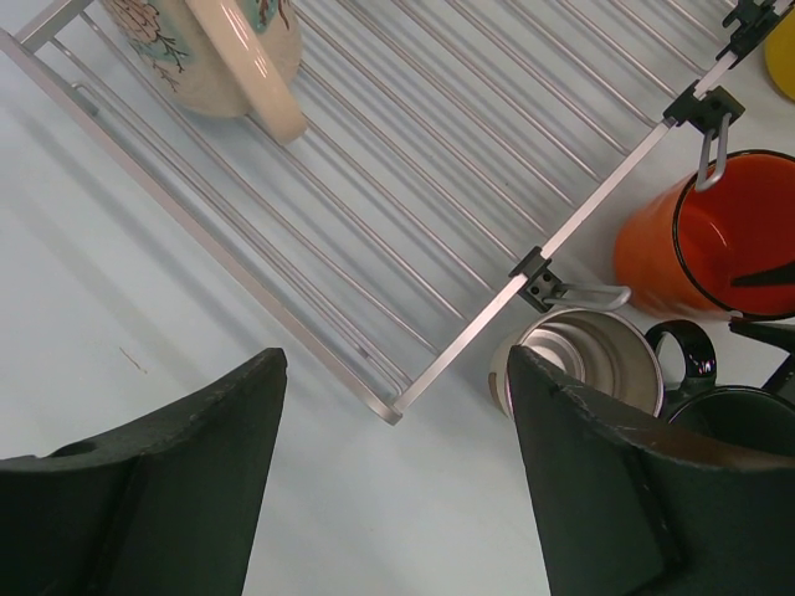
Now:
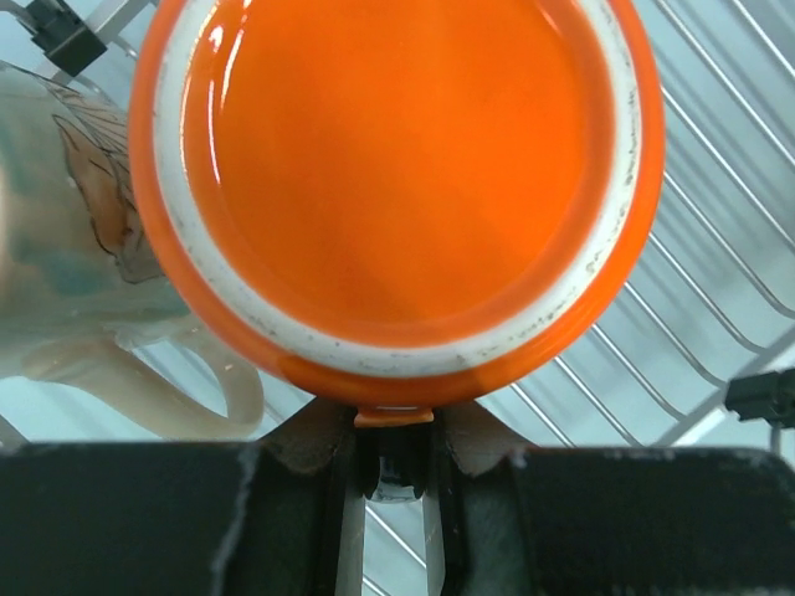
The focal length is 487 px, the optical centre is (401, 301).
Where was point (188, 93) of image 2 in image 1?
out of view
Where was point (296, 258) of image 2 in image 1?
out of view
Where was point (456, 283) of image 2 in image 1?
out of view
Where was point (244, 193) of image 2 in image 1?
out of view
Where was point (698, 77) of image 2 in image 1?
out of view
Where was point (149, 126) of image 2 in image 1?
out of view
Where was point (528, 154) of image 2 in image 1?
out of view
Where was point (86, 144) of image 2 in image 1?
out of view
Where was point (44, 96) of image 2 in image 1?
out of view
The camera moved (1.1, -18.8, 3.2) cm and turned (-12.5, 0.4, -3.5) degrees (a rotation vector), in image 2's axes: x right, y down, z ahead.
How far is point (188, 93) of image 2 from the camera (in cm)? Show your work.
Match in image 1: out of view, so can't triangulate
Depth by eye ≈ 7.3 cm
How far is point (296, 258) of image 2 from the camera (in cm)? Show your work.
Match in image 1: out of view, so can't triangulate
Depth by eye ≈ 7.6 cm
